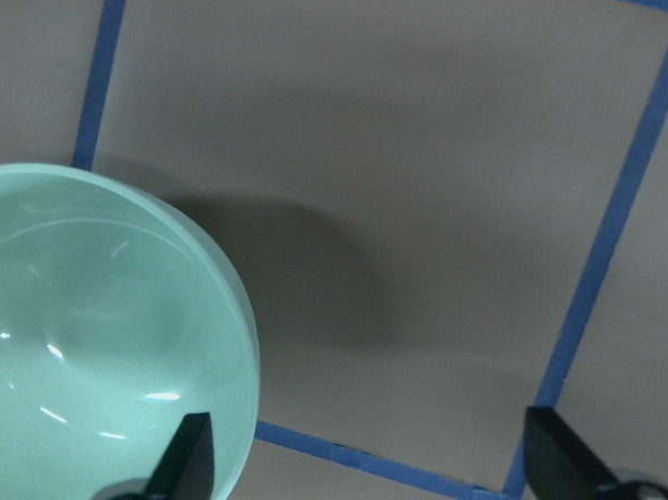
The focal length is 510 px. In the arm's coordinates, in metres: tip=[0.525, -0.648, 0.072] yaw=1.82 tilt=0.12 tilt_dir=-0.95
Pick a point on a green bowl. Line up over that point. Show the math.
Green bowl: pixel (92, 334)
Spot straight below the gripper: (370, 348)
Gap right in the image ≈ -0.124 m
Gap up in the image ≈ 0.005 m
Image right, in the arm's axes = (cos(yaw), sin(yaw)) = (cos(1.82), sin(1.82)) = (-0.247, 0.969)
Image up, in the arm's axes = (-sin(yaw), cos(yaw)) = (-0.969, -0.247)
Move = gap right × image right + gap up × image up = -0.124 × (-0.247, 0.969) + 0.005 × (-0.969, -0.247) = (0.026, -0.121) m
Goal = tip + move = (0.525, -0.648) + (0.026, -0.121) = (0.551, -0.769) m
Length of the move = √(0.026² + (-0.121)²) = 0.124 m
Lined up already (within 0.02 m)? 0.124 ≥ 0.02, so no
